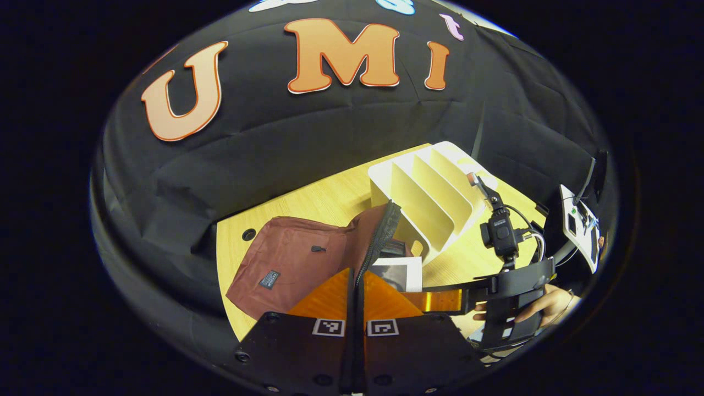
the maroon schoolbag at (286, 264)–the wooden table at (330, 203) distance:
301 mm
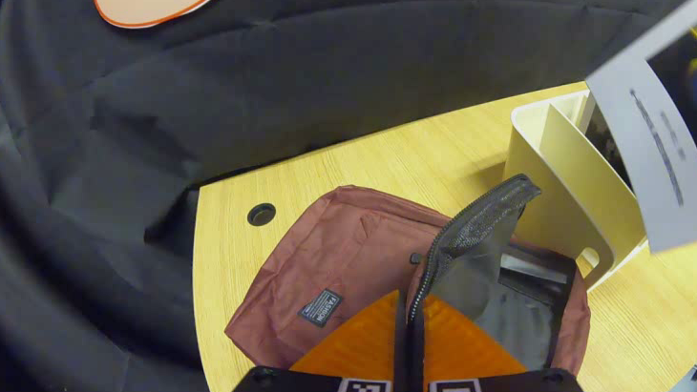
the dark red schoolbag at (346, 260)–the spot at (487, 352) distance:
261 mm
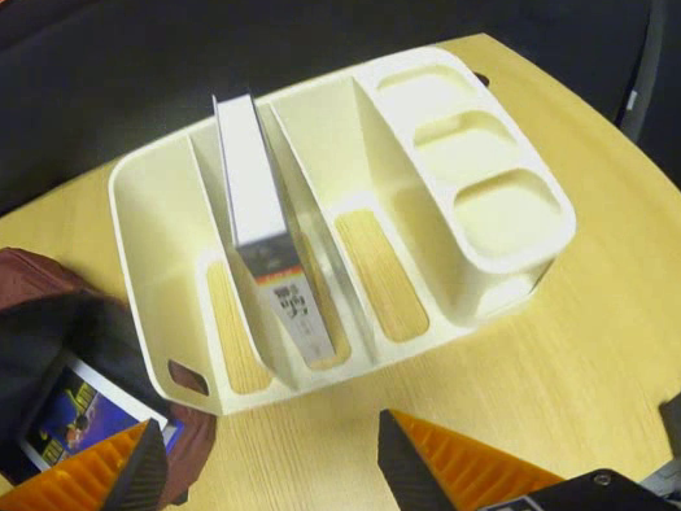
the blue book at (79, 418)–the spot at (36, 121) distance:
487 mm
